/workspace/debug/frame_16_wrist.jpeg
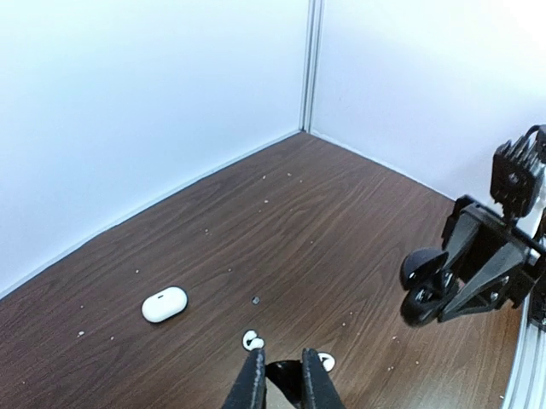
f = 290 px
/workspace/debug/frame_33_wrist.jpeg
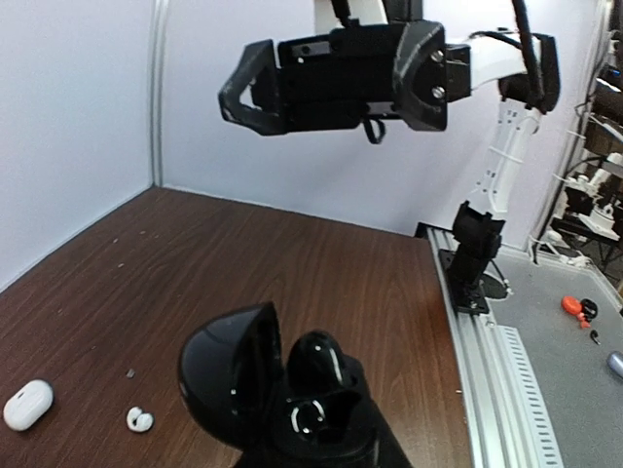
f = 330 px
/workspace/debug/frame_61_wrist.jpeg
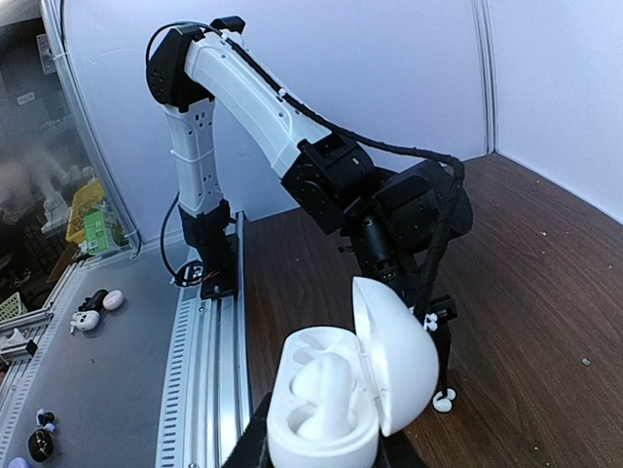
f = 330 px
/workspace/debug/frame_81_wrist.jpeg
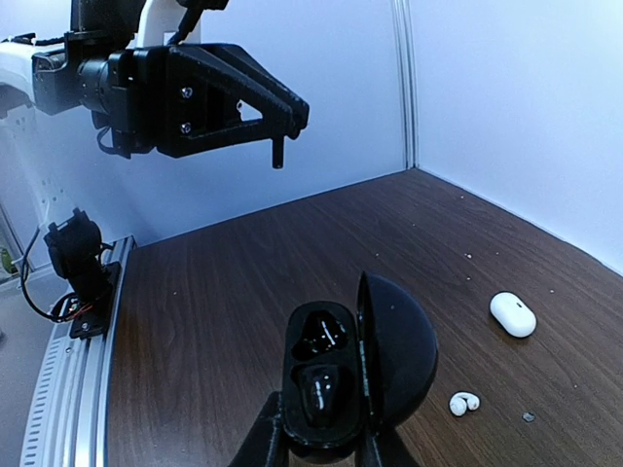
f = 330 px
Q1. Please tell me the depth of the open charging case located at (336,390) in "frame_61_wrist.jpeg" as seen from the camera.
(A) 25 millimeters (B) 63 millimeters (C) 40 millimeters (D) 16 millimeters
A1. (B) 63 millimeters

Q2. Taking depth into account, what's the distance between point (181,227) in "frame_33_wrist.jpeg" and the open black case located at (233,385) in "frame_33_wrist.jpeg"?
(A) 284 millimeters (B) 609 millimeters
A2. (B) 609 millimeters

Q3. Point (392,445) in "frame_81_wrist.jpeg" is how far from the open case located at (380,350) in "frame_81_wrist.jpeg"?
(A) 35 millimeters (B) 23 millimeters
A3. (B) 23 millimeters

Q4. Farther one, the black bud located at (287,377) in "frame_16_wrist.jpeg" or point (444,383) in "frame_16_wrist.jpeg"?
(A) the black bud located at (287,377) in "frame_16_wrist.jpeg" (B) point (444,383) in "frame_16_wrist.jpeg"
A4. (B) point (444,383) in "frame_16_wrist.jpeg"

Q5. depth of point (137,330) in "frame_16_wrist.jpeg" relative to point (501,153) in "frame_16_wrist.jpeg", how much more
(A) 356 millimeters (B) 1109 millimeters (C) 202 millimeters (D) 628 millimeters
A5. (C) 202 millimeters

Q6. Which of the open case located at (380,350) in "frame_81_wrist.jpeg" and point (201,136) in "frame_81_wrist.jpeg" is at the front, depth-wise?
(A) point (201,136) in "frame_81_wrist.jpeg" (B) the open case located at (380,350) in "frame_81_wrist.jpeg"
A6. (B) the open case located at (380,350) in "frame_81_wrist.jpeg"

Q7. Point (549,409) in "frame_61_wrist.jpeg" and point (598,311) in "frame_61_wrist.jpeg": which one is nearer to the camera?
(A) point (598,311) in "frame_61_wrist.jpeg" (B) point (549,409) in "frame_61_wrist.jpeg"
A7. (B) point (549,409) in "frame_61_wrist.jpeg"

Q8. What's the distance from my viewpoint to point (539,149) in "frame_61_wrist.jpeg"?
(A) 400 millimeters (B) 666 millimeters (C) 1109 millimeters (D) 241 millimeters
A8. (B) 666 millimeters

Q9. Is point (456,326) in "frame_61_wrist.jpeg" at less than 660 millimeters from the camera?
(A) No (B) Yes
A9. (B) Yes

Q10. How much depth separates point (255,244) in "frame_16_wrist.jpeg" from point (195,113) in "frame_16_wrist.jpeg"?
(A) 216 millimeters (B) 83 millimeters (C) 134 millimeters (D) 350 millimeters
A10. (B) 83 millimeters

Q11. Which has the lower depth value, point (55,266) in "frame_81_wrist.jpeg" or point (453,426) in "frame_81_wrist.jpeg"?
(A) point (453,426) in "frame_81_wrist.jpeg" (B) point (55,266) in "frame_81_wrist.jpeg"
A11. (A) point (453,426) in "frame_81_wrist.jpeg"

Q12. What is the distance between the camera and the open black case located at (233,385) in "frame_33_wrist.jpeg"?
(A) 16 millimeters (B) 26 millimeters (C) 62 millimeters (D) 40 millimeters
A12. (C) 62 millimeters

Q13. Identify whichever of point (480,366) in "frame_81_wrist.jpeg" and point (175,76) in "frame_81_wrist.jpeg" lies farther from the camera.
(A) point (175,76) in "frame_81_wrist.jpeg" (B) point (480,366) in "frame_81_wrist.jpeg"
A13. (B) point (480,366) in "frame_81_wrist.jpeg"

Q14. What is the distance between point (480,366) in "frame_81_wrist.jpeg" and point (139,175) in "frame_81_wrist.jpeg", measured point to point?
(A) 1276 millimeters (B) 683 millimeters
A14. (B) 683 millimeters

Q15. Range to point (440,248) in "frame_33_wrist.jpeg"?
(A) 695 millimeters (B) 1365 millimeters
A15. (A) 695 millimeters

